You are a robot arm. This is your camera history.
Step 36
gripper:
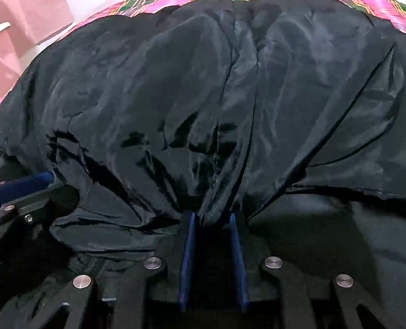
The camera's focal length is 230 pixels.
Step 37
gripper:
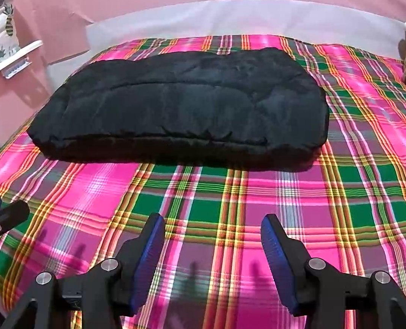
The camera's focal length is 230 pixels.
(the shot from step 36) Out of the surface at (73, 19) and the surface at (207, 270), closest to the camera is the surface at (207, 270).
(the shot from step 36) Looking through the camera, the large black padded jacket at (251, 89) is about 12 cm away.
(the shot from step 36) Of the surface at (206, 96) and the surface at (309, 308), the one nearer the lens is the surface at (309, 308).
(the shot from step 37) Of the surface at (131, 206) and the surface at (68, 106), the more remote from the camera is the surface at (68, 106).
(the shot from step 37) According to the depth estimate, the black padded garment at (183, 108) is 28 cm from the camera.
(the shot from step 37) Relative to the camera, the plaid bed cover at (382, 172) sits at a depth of 28 cm.
